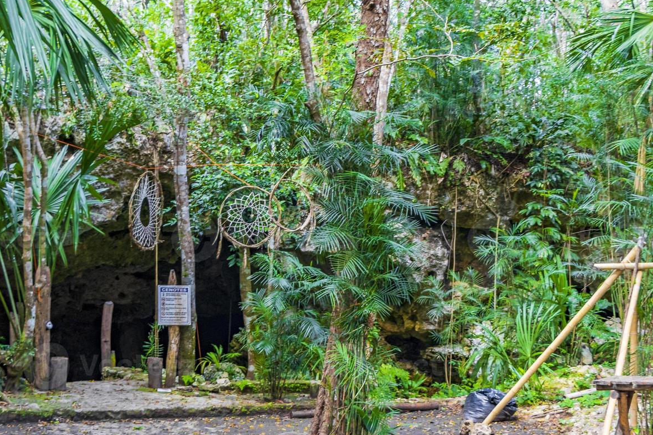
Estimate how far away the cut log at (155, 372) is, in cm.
724.2
